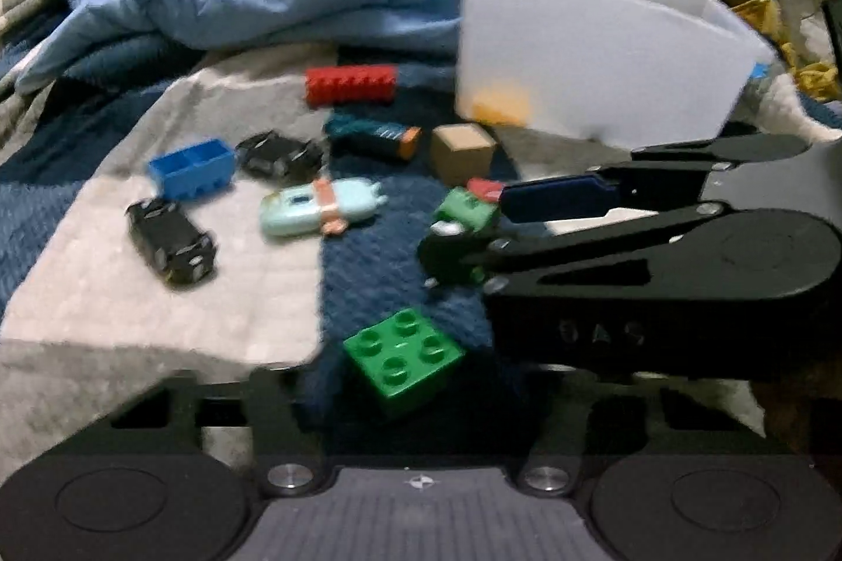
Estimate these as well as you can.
In actual dimensions, is the green studded brick seen at 403,359 or the white plastic bin seen at 592,66 shorter in length? -> the green studded brick
Does the mint toy lie closer to the camera than the red brick seen at 353,83, or farther from it? -> closer
Which way along the image's horizontal axis does the white plastic bin seen at 592,66 need to go to meet the blue brick seen at 191,167? Reply with left or right. -> left
in the frame, does the white plastic bin seen at 592,66 sit left or right of the red brick seen at 353,83? -> right
Measured from the camera, is the red brick seen at 353,83 farther or closer than the blue brick seen at 191,167? -> farther
Would a person carrying the green studded brick seen at 403,359 over to the white plastic bin seen at 592,66 have to move it toward the right or the left side of the photo? -> right
Answer farther or closer: relative to the camera, which way must the green studded brick seen at 403,359 move to reach the white plastic bin seen at 592,66? -> farther
Down or up in the picture: which way must the white plastic bin seen at 592,66 go to end up at the wooden cube seen at 461,153? -> down
